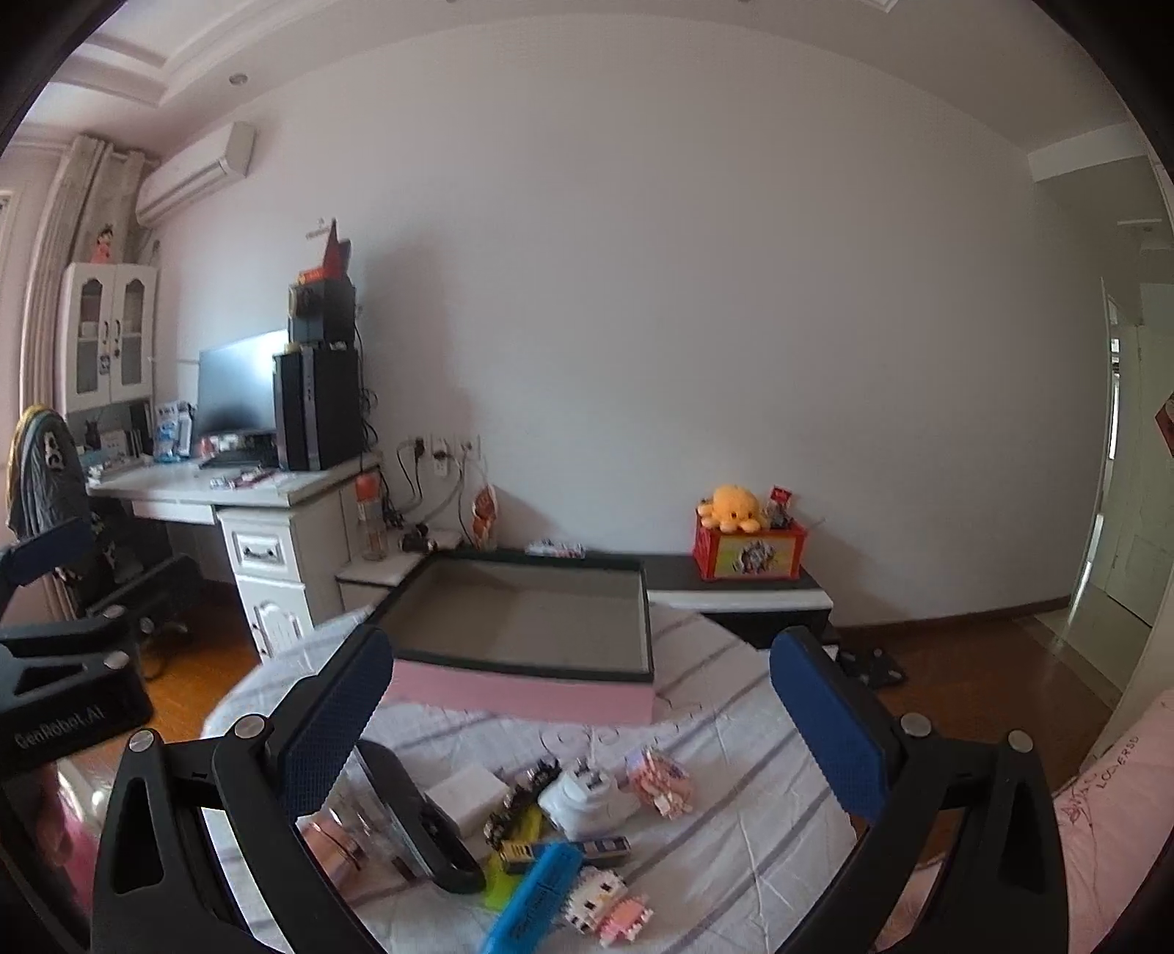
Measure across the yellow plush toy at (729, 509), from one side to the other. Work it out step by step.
True size ≈ 14.0 cm
Edge pixels: (729, 485), (729, 532)
Apparent size = 532 - 485 = 47 px
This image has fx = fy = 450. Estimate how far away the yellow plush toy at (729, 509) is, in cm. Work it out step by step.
Depth = focal length * true size / apparent size = 450 * 14.0 / 47 = 134.0 cm
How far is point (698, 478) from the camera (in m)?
1.456
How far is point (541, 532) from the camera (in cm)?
153.0
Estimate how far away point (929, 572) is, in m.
1.490
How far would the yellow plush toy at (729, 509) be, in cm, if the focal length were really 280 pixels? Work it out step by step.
Depth = focal length * true size / apparent size = 280 * 14.0 / 47 = 83.4 cm
